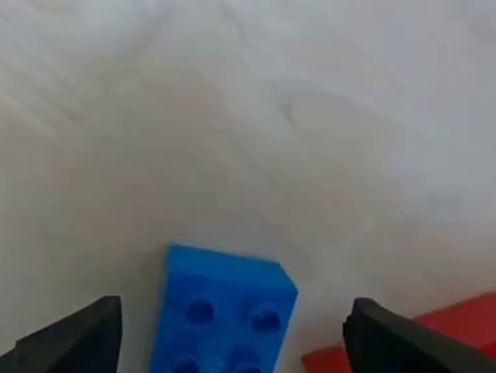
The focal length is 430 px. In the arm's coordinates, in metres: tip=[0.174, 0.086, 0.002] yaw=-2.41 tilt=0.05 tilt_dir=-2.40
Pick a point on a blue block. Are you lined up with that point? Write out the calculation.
Blue block: at (222, 355)
Spot straight below the gripper: (236, 312)
Gap right in the picture: about -0.004 m
Gap up in the picture: about -0.009 m
Picture right, in the arm's axes = (cos(yaw), sin(yaw)) = (cos(-2.41), sin(-2.41)) = (-0.744, -0.668)
Picture up, in the arm's axes = (-sin(yaw), cos(yaw)) = (0.668, -0.744)
Move = gap right * picture right + gap up * picture up = -0.004 * (-0.744, -0.668) + (-0.009) * (0.668, -0.744) = (-0.003, 0.009) m
Goal = tip + move = (0.174, 0.086) + (-0.003, 0.009) = (0.171, 0.095) m
Length of the move = sqrt((-0.003)^2 + 0.009^2) = 0.009 m
Lined up (within 0.02 m)? 0.009 < 0.02, so yes
